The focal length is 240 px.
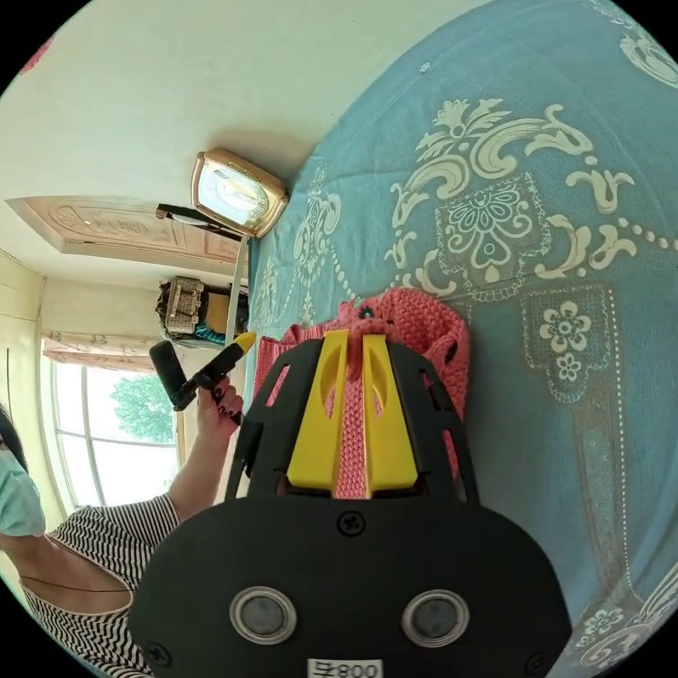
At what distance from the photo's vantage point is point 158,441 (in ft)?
7.374

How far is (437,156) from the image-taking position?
193 millimetres

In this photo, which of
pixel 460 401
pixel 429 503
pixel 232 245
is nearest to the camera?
pixel 429 503

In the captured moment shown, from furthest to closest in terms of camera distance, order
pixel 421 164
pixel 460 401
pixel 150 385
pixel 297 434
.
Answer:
pixel 150 385, pixel 421 164, pixel 460 401, pixel 297 434

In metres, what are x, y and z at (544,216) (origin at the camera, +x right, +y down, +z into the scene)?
(0.142, -0.086, 0.114)

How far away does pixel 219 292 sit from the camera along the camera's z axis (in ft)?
6.949

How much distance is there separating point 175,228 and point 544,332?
1.582 m

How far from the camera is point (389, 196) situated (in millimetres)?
260

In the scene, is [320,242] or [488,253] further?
[320,242]

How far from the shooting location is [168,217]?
0.851 metres

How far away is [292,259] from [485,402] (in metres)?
0.513

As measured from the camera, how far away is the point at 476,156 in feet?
0.508

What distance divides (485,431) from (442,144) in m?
0.277

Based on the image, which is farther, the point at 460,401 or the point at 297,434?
the point at 460,401

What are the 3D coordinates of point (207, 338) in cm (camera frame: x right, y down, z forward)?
(-120.4, -0.9, 199.0)

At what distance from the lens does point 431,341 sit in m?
0.170

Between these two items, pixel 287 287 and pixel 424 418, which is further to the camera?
pixel 287 287

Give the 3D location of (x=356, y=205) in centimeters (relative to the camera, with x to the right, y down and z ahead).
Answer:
(2.4, -20.0, 32.4)

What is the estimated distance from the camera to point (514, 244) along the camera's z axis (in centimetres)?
13.6

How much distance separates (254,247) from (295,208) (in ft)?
1.227

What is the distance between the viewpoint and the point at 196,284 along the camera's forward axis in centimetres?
178.2

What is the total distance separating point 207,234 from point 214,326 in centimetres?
97.5

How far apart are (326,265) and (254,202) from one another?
528 mm
